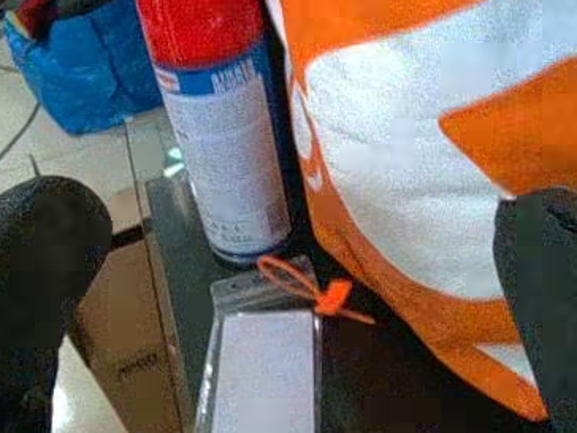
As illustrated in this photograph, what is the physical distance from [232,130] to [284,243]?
0.092 meters

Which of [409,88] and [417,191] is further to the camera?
[417,191]

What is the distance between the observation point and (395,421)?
318 mm

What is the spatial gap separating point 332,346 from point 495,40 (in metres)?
0.205

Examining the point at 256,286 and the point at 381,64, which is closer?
the point at 381,64

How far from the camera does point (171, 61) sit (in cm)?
29.7

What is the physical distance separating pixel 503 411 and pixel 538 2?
20.3cm

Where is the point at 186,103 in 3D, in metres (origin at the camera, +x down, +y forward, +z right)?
(-0.055, 0.314, -0.051)

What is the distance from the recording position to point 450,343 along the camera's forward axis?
0.920ft

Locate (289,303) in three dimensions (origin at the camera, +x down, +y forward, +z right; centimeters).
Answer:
(4.9, 36.8, 0.0)

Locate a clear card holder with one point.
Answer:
[263, 376]

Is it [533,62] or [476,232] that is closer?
[533,62]

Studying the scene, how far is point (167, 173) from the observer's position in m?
0.472

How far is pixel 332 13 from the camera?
0.711ft

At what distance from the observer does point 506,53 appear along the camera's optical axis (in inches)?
7.34

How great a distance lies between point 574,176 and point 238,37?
157 mm

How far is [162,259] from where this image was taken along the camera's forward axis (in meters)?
0.418

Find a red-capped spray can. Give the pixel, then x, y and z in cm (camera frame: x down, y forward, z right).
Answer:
(214, 108), at (-5.3, 31.3, -3.7)

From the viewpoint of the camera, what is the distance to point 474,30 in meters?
0.184
